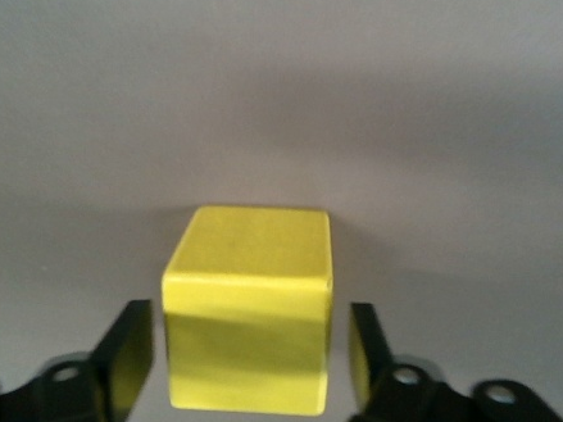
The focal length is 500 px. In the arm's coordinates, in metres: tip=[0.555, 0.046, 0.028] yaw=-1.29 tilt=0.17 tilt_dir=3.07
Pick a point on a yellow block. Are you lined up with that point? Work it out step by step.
Yellow block: pixel (248, 309)
Going straight down, the gripper lands at: (254, 327)
Error right in the picture ≈ 0.000 m
Error up in the picture ≈ 0.018 m
Picture right, in the arm's axes = (cos(yaw), sin(yaw)) = (cos(-1.29), sin(-1.29)) = (0.277, -0.961)
Picture up, in the arm's axes = (-sin(yaw), cos(yaw)) = (0.961, 0.277)
Move = error right * picture right + error up * picture up = 0.000 * (0.277, -0.961) + 0.018 * (0.961, 0.277) = (0.017, 0.005) m
Goal = tip + move = (0.555, 0.046) + (0.017, 0.005) = (0.572, 0.051) m
Length of the move = sqrt(0.017^2 + 0.005^2) = 0.018 m
Lined up (within 0.02 m)? 0.018 < 0.02, so yes
